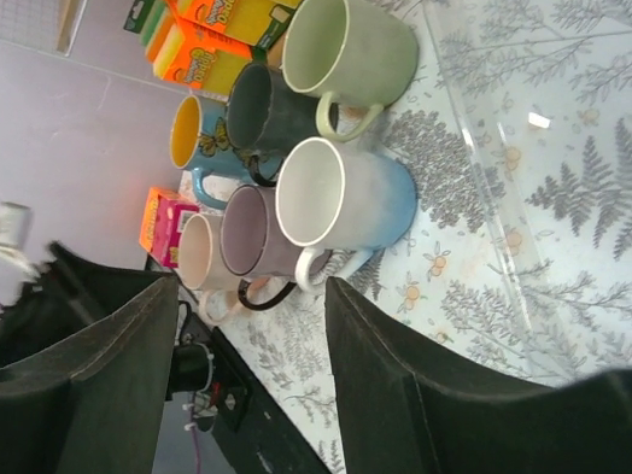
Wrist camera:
(1) Suppose the cream mug located at column 349, row 52 were carried across to the other side of the gripper. Would the gripper then be to the right of it, as the camera sees it? Answer in JSON.
Solution: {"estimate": "yes"}
(2) Dragging a cursor across the photo from the left edge to the right edge, which would it pass first, the blue-grey textured mug located at column 202, row 148 or the cream mug located at column 349, row 52? Answer in JSON.
Solution: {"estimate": "the blue-grey textured mug"}
(3) Compared with the spot now at the image centre, does the tray located at column 539, row 50 slip out of the picture later or earlier when the camera turns left? Answer in JSON.
Solution: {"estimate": "earlier"}
(4) Would you need to add to the blue-grey textured mug located at column 202, row 148's x-coordinate to reach the centre's x? Answer in JSON.
Solution: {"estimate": "yes"}
(5) If this photo were turned upside down, which would then appear lower in it: the cream mug located at column 349, row 52 or the blue-grey textured mug located at column 202, row 148? Answer in JSON.
Solution: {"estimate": "the cream mug"}
